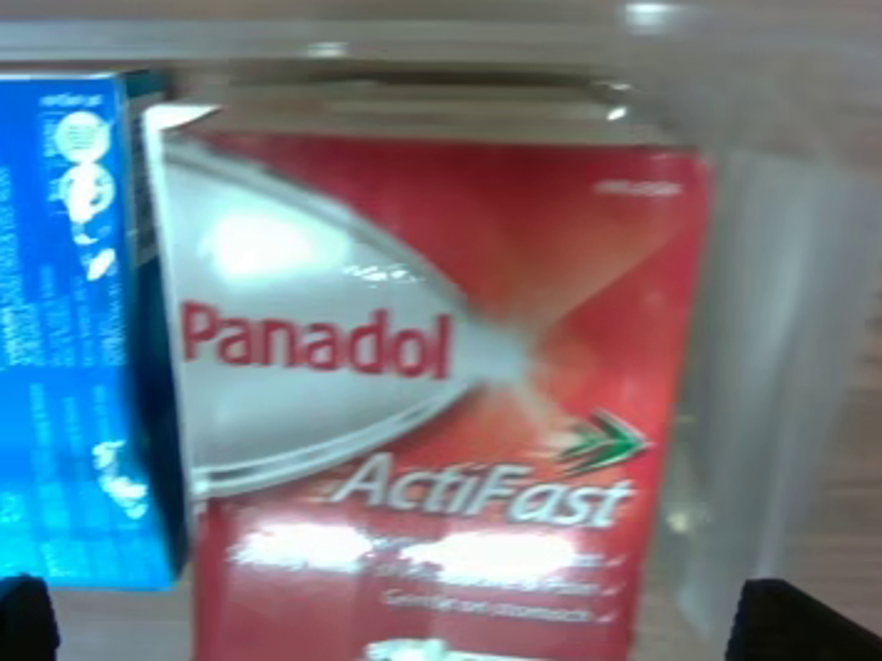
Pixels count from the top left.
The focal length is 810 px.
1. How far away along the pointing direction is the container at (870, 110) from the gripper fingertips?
95 millimetres.
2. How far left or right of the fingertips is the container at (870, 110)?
Probably 99 millimetres to the right.
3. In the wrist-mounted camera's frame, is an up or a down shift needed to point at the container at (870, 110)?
Up from the camera's view.
